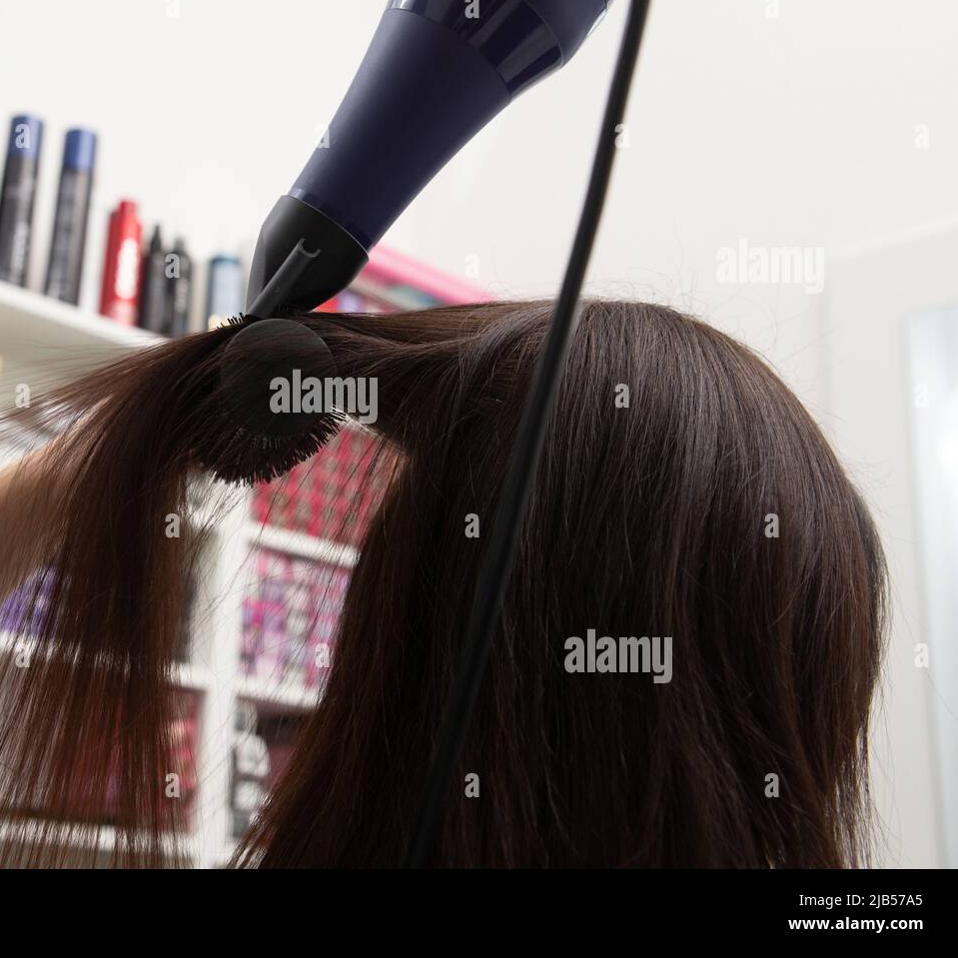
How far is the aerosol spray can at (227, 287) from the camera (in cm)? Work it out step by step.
Opposite edges: (224, 254), (221, 325)
Actual span: about 11.4 cm
Apparent span = sqrt((224 - 221)^2 + (325 - 254)^2) = 71 px
Focal length: about 1200 px
Depth = focal length * actual span / apparent span = 1200 * 11.4 / 71 = 192.7 cm
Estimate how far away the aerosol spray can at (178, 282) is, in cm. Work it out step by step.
Opposite edges: (181, 239), (178, 337)
Actual span: about 15.2 cm
Apparent span = sqrt((181 - 178)^2 + (337 - 239)^2) = 98 px
Depth = focal length * actual span / apparent span = 1200 * 15.2 / 98 = 186.1 cm
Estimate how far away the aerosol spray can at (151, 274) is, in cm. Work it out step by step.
Opposite edges: (155, 226), (150, 332)
Actual span: about 16.2 cm
Apparent span = sqrt((155 - 150)^2 + (332 - 226)^2) = 106 px
Depth = focal length * actual span / apparent span = 1200 * 16.2 / 106 = 183.4 cm
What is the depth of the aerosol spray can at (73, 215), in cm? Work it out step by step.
Opposite edges: (82, 127), (60, 301)
Actual span: about 25.8 cm
Apparent span = sqrt((82 - 60)^2 + (301 - 127)^2) = 175 px
Depth = focal length * actual span / apparent span = 1200 * 25.8 / 175 = 176.9 cm
